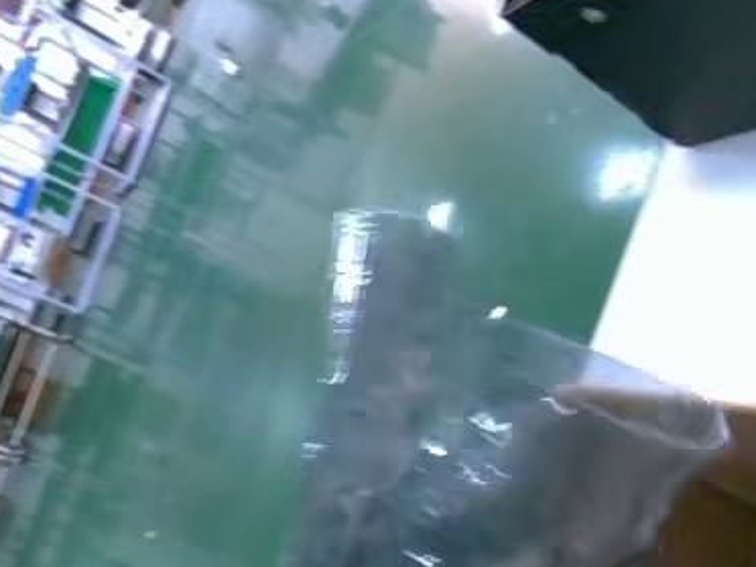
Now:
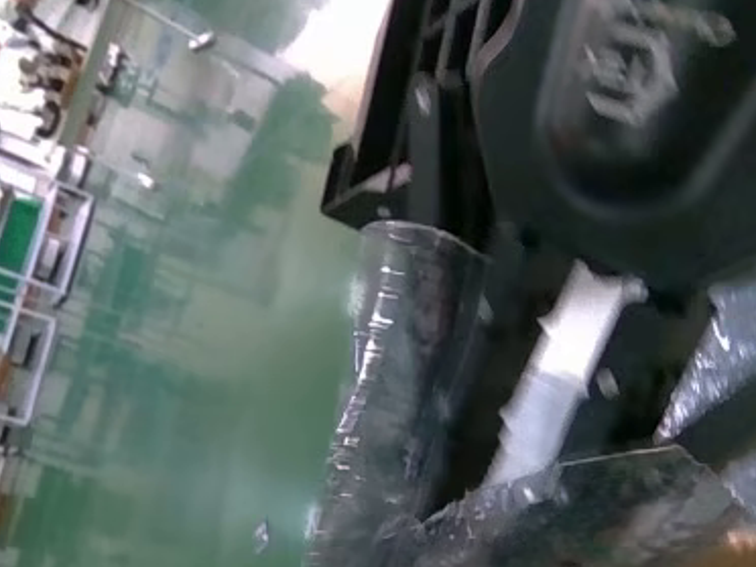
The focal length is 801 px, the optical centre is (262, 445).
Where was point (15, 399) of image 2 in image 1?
[71, 286]
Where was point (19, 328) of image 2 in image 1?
[83, 213]
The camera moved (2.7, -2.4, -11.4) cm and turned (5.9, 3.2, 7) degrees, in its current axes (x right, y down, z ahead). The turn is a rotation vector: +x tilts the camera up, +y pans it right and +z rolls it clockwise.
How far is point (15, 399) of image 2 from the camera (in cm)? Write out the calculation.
Match in image 1: (71, 286)
Lens distortion: small
With the camera's turn undone = (71, 286) rotated by (-5.9, -3.2, -7) degrees = (13, 395)
Shift in y = 395 − 399 = -4 px, too small to triangulate
Depth ≈ 642.4 cm
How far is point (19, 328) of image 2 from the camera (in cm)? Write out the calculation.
Match in image 1: (83, 213)
Lens distortion: small
With the camera's turn undone = (83, 213) rotated by (-5.9, -3.2, -7) degrees = (18, 323)
Shift in y = 323 − 328 = -5 px, too small to triangulate
Depth ≈ 625.4 cm
